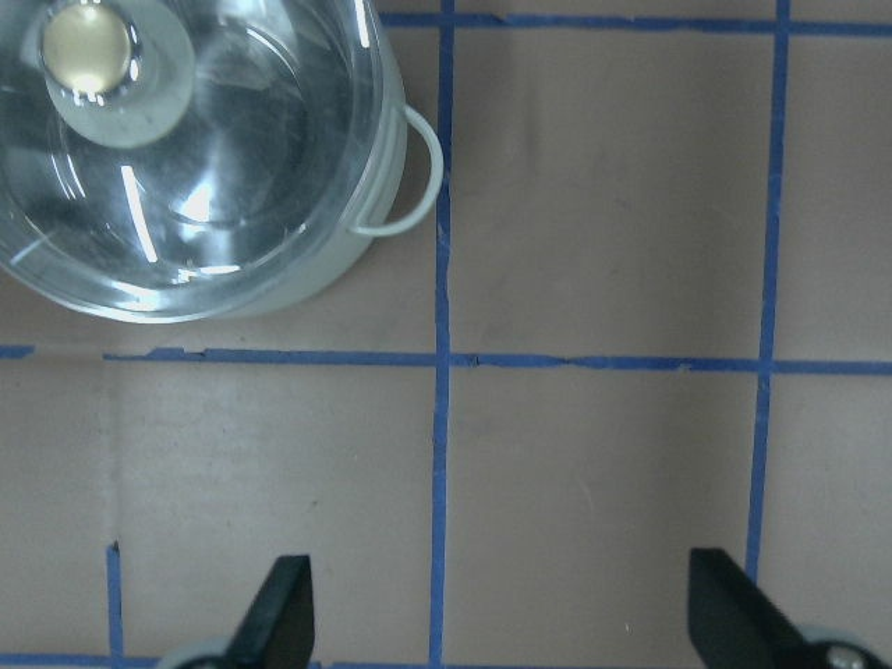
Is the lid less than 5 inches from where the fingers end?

no

